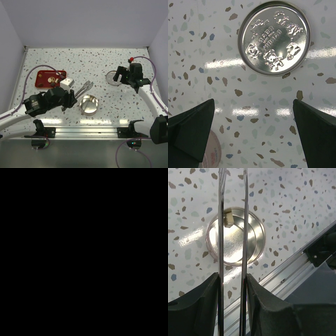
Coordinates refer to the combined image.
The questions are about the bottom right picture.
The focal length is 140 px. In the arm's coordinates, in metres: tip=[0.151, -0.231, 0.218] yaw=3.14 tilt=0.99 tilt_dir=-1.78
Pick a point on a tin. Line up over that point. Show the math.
Tin: pixel (256, 243)
Spot straight below the gripper: (211, 272)
Error right in the image ≈ 0.110 m
Error up in the image ≈ 0.074 m
Image right, in the arm's axes = (cos(yaw), sin(yaw)) = (cos(3.14), sin(3.14)) = (-1.000, 0.002)
Image up, in the arm's axes = (-sin(yaw), cos(yaw)) = (-0.002, -1.000)
Move = error right × image right + error up × image up = 0.110 × (-1.000, 0.002) + 0.074 × (-0.002, -1.000) = (-0.110, -0.074) m
Goal = tip + move = (0.151, -0.231) + (-0.110, -0.074) = (0.041, -0.305) m
Length of the move = √((-0.110)² + (-0.074)²) = 0.133 m
Lined up already (within 0.02 m)? 0.133 ≥ 0.02, so no
